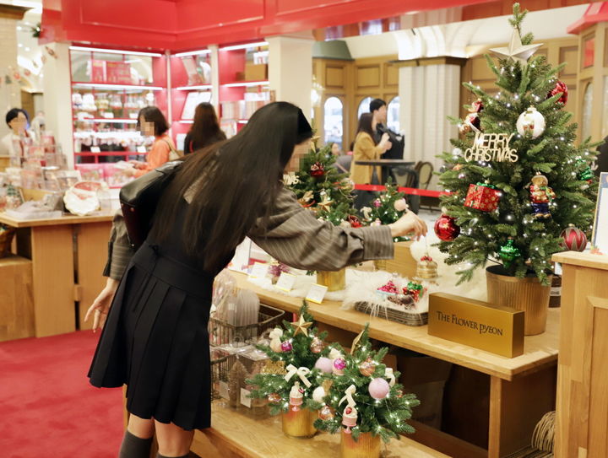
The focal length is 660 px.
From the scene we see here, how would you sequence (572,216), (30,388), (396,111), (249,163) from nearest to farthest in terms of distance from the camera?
(249,163), (572,216), (30,388), (396,111)

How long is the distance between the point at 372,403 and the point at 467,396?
105 centimetres

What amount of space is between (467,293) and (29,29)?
13941 mm

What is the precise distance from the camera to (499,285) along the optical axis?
228 cm

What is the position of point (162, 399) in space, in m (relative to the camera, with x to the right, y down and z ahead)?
(-0.41, 0.50, 1.93)

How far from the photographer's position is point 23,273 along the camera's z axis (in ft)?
16.0

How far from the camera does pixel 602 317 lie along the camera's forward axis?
1.71 meters

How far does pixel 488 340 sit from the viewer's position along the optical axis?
208cm

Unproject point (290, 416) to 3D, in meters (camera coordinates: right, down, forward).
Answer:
(-0.05, 0.62, 2.17)

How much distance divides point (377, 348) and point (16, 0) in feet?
33.0

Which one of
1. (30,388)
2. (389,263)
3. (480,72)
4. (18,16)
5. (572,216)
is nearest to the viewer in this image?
(572,216)

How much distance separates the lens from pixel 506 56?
7.50 ft

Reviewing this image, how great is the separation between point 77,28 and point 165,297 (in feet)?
22.5

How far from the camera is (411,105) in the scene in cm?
1220

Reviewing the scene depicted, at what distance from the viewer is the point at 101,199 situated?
532 centimetres

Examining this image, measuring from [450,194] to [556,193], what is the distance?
1.27ft

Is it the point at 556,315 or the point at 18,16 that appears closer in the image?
the point at 556,315

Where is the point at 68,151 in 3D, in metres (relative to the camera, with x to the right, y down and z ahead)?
(-2.96, -0.98, 8.29)

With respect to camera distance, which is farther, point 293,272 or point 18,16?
point 18,16

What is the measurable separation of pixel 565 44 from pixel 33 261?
9074mm

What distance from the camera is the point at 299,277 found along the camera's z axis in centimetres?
298

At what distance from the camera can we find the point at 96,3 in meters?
7.95

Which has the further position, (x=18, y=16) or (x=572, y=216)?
(x=18, y=16)
